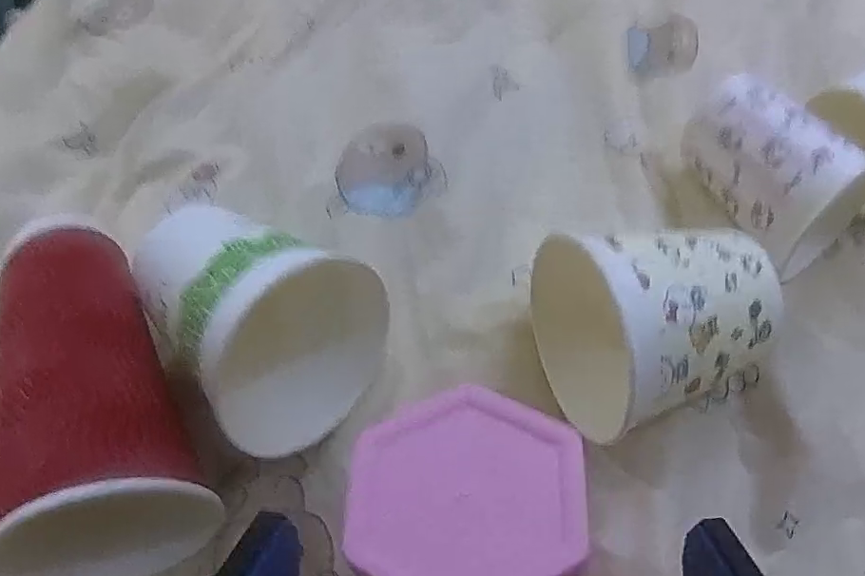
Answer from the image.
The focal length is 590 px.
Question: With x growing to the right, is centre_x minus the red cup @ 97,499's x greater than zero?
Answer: yes

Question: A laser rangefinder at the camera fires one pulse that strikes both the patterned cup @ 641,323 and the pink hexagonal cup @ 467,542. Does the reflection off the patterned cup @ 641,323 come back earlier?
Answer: no

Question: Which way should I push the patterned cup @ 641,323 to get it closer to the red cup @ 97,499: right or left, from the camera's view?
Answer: left

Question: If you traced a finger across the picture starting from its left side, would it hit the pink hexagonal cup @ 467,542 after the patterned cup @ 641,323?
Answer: no

